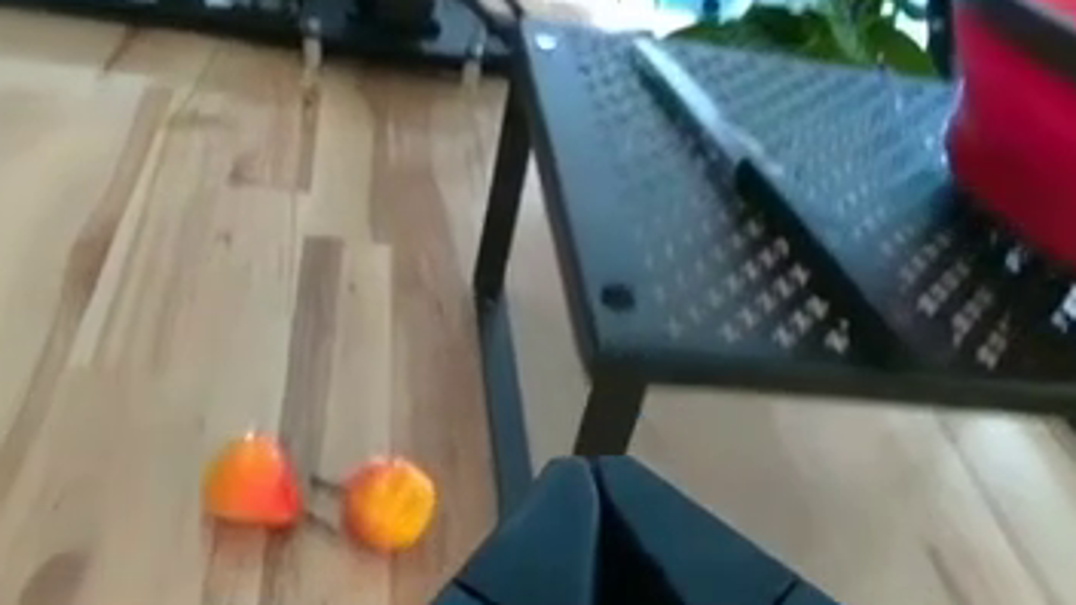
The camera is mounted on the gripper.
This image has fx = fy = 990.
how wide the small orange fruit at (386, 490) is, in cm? 3
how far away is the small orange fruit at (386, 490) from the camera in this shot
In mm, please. 347
